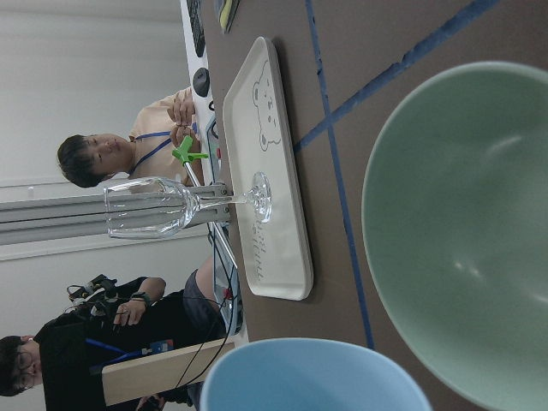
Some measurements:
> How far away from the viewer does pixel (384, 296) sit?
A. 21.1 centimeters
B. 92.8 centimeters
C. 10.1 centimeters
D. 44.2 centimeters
A
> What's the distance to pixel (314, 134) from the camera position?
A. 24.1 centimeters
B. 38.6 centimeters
B
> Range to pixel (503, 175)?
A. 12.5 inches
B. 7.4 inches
B
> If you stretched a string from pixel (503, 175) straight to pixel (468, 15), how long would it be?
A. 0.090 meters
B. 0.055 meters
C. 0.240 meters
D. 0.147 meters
A
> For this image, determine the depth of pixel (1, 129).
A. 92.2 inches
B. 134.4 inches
A
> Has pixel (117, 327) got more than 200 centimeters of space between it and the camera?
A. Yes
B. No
B
